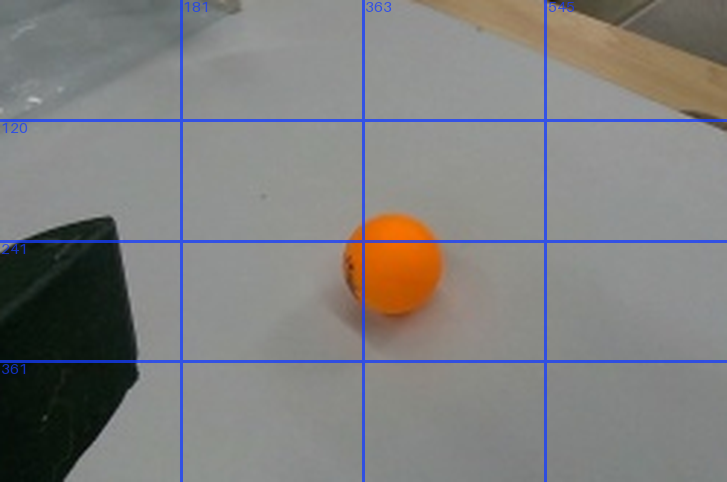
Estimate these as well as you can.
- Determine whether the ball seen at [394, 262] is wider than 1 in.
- Yes.
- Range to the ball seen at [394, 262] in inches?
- 9.5 in.
